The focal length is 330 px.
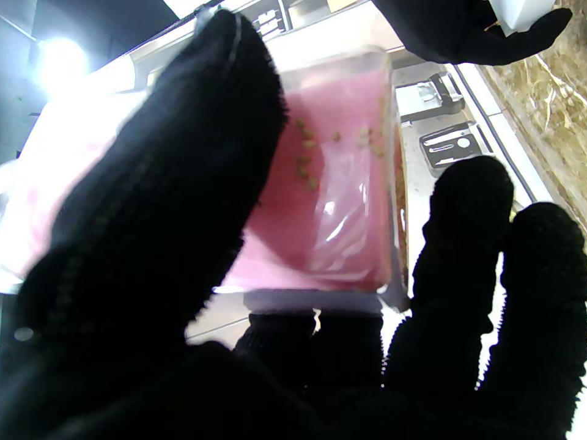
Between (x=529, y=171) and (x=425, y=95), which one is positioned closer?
(x=529, y=171)

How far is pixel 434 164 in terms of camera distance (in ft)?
1.823

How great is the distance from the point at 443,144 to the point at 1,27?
207.2cm

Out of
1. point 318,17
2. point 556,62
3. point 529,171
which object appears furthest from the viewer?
point 318,17

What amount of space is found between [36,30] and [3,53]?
0.902ft

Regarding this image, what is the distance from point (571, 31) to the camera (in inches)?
10.51

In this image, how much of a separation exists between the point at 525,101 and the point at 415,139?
0.653ft

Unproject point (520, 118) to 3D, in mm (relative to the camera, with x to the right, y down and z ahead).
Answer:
(320, -144, 444)

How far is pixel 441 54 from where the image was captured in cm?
24.9

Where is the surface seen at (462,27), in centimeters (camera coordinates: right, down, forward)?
(12.3, -13.9, 23.2)

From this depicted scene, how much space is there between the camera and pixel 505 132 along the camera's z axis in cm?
52.4

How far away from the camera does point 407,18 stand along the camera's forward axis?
24.5 cm

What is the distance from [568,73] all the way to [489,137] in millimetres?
270

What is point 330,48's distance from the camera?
821mm

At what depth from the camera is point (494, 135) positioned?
0.546 m

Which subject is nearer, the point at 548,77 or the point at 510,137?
the point at 548,77

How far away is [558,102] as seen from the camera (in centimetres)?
33.1
